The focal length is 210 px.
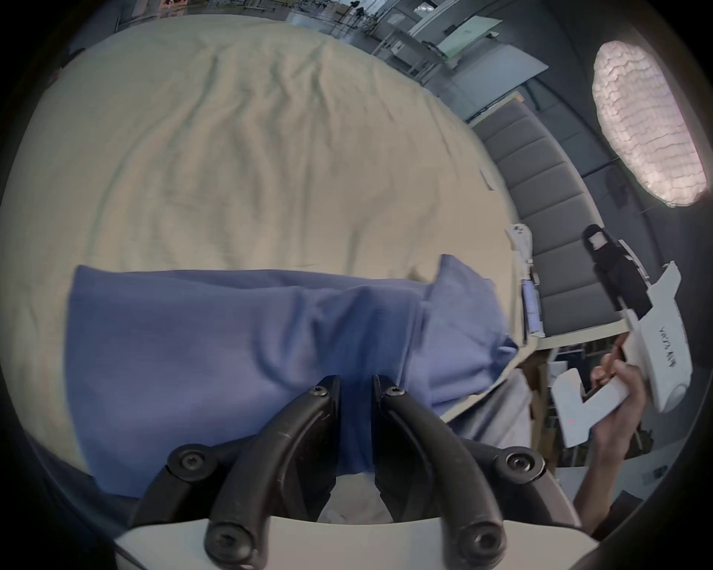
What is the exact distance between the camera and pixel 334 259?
6.59 inches

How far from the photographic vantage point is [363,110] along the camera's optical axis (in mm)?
262

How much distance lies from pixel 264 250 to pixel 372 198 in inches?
5.07

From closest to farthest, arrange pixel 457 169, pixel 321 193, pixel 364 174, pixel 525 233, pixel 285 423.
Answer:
pixel 285 423 → pixel 321 193 → pixel 364 174 → pixel 457 169 → pixel 525 233

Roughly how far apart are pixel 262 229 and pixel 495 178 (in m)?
0.905

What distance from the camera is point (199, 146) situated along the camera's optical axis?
0.383 ft

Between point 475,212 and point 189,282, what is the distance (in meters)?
0.479

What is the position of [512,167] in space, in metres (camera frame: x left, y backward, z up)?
(-0.696, -0.678, 0.528)

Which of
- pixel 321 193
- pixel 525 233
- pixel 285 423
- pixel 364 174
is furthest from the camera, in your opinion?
pixel 525 233

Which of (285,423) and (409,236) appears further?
(409,236)

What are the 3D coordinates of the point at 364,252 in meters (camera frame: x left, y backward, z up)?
(-0.007, -0.186, 0.030)

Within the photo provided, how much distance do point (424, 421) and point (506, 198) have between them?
0.903 metres

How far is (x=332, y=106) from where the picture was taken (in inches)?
8.73

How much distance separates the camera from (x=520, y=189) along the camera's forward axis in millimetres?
662

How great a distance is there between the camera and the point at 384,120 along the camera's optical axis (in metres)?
0.288

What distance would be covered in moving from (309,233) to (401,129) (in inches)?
12.11

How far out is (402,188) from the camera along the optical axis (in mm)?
248

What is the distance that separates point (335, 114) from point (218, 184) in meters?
0.194

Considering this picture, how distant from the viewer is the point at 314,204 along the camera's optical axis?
0.549 ft

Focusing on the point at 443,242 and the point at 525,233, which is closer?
the point at 443,242

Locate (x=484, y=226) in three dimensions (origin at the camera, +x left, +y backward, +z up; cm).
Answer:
(-27.5, -39.4, 12.8)

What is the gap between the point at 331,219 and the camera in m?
0.173

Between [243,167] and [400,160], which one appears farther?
[400,160]
